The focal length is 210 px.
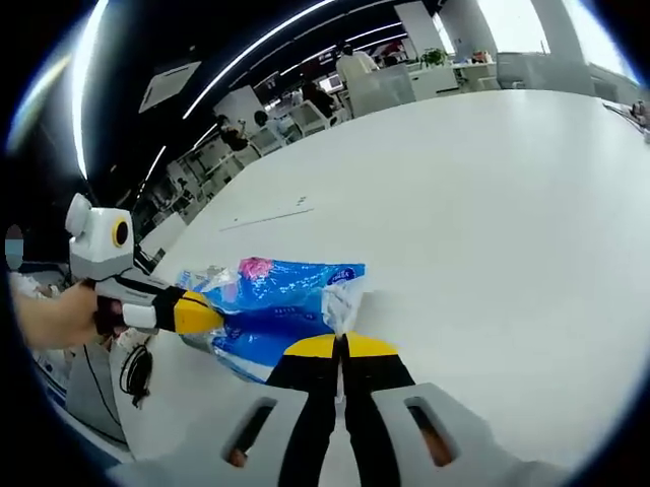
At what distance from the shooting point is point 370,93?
3.914 ft

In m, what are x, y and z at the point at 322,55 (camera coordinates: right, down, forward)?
(-0.208, -2.725, 2.335)

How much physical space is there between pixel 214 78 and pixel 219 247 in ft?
15.563

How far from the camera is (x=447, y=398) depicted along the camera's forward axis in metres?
0.047

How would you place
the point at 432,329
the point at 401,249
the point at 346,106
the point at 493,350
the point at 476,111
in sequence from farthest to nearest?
the point at 346,106
the point at 476,111
the point at 401,249
the point at 432,329
the point at 493,350

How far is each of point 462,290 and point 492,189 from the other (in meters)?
0.135

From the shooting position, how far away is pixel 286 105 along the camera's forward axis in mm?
2984

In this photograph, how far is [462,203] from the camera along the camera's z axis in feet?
0.643

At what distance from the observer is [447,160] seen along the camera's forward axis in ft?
0.872

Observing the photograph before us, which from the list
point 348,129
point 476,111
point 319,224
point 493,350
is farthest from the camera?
point 348,129

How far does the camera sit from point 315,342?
0.098 metres

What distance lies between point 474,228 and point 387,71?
1.379 metres

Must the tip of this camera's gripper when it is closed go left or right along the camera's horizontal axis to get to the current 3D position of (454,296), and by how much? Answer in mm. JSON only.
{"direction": "right", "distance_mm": 75}

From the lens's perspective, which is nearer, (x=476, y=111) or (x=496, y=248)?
(x=496, y=248)

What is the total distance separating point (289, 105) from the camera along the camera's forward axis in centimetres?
299.3

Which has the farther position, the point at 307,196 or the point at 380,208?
the point at 307,196

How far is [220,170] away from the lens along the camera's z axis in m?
4.149

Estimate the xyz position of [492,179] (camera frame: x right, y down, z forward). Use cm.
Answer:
(18.6, -7.0, 20.0)

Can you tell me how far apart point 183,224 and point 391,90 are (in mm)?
2263

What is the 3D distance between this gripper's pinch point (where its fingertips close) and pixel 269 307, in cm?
6.3

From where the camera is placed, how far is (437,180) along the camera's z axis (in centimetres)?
24.5

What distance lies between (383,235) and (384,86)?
4.436 feet

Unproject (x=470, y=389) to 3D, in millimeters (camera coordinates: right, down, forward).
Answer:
(80, 90, 84)

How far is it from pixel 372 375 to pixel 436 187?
0.228 metres

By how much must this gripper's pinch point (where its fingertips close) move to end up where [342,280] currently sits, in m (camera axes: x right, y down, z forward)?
(-0.007, -0.025, 0.023)

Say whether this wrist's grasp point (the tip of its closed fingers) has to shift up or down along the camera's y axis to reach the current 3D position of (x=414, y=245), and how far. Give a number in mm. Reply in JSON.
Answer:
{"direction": "up", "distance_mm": 48}

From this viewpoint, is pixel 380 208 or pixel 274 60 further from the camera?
pixel 274 60
